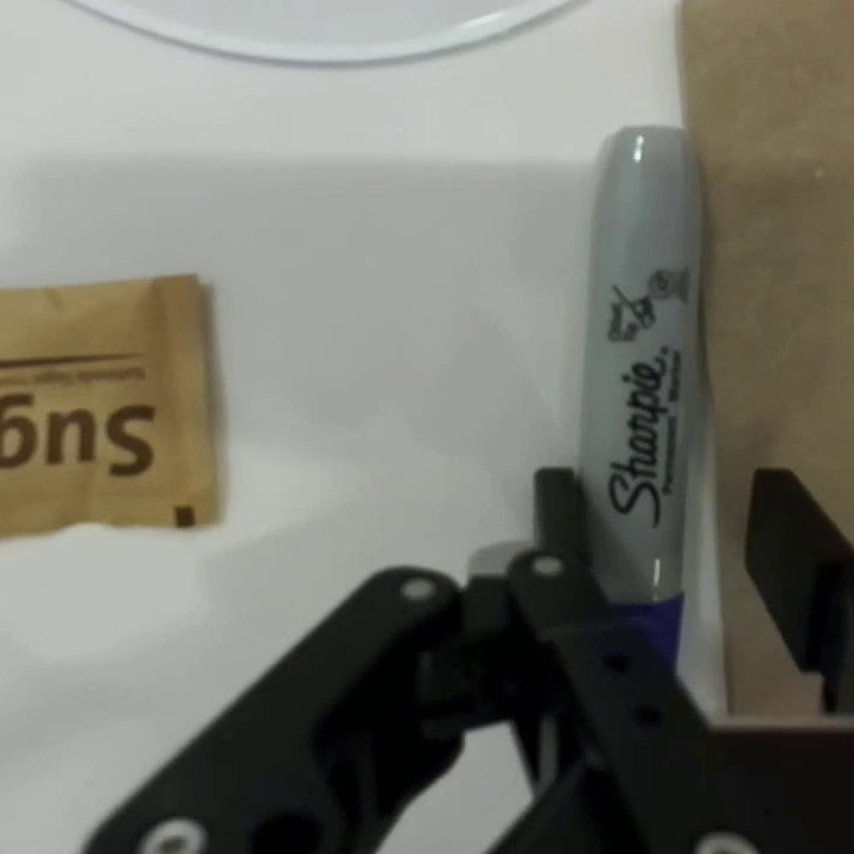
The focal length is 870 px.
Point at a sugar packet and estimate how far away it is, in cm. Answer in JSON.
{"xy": [37, 415], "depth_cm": 16.1}
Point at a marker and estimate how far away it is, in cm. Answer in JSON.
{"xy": [643, 344], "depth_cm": 15.7}
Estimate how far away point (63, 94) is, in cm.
15.1
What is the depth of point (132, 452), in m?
0.164
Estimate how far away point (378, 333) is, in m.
0.164
